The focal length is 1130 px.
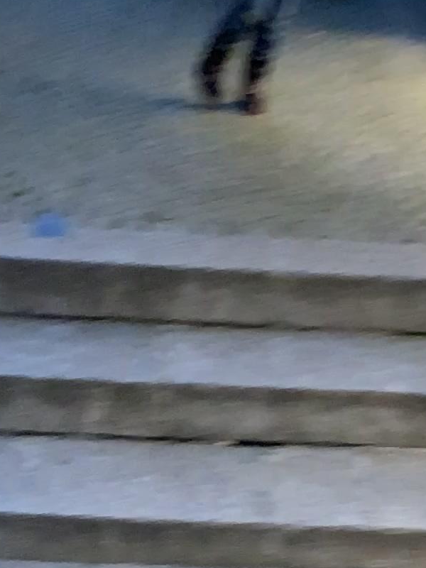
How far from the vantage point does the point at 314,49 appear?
15.8 ft

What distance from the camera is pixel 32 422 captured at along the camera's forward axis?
7.52 ft

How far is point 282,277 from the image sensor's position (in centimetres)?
259

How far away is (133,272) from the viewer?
2.56 meters

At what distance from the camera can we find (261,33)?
3955mm

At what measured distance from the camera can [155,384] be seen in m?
2.34

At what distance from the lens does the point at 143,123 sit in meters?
3.65

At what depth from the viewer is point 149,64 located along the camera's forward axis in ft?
14.5

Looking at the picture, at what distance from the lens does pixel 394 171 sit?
11.0ft
